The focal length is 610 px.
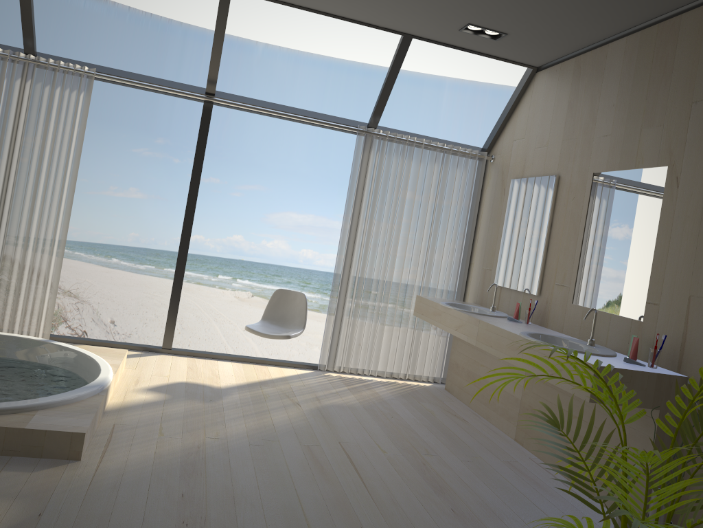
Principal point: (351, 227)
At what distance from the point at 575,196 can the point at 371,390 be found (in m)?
2.14

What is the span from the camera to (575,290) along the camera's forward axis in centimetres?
395

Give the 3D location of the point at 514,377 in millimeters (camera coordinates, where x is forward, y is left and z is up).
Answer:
(1757, -471, -432)

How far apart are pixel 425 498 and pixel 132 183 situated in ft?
42.2

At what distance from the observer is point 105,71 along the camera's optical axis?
471 centimetres

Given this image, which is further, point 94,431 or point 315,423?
point 315,423

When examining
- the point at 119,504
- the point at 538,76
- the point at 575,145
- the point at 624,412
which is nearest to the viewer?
the point at 624,412

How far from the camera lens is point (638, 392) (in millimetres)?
2905

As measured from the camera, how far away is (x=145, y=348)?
4.83 metres

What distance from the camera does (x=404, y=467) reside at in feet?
10.8

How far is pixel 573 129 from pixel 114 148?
39.9 ft

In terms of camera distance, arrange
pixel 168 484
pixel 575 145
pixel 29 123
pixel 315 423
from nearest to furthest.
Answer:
pixel 168 484, pixel 315 423, pixel 575 145, pixel 29 123

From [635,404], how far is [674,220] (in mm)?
2010

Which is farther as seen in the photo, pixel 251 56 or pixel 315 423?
pixel 251 56

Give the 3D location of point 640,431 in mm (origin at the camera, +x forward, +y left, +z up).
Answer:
(3036, -1442, -1017)

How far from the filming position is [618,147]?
377 centimetres

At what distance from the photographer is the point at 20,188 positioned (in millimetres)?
4506

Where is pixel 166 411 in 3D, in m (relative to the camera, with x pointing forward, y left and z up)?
(3.53, 1.07, -1.07)

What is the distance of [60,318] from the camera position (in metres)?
13.8

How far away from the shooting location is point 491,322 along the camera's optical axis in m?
3.94

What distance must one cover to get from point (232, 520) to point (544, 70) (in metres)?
3.92

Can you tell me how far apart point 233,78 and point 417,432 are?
41.3 ft

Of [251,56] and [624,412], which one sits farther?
[251,56]
